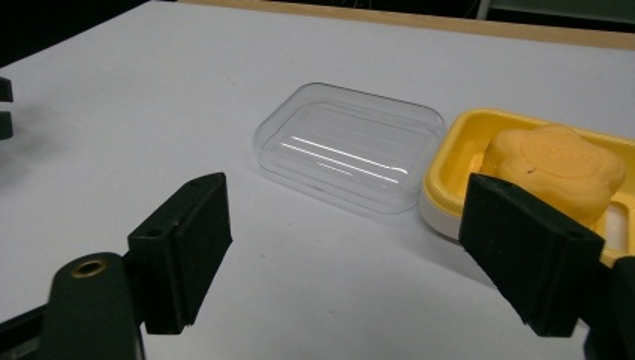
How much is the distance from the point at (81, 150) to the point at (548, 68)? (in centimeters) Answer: Around 43.7 cm
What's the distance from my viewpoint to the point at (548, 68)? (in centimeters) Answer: Around 30.5 cm
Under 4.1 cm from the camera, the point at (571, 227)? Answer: No
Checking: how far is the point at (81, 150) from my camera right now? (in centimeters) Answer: Around 28.9 cm
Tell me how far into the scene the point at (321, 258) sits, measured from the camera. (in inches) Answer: Around 7.5 in
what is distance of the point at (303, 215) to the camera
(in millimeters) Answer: Around 214 mm
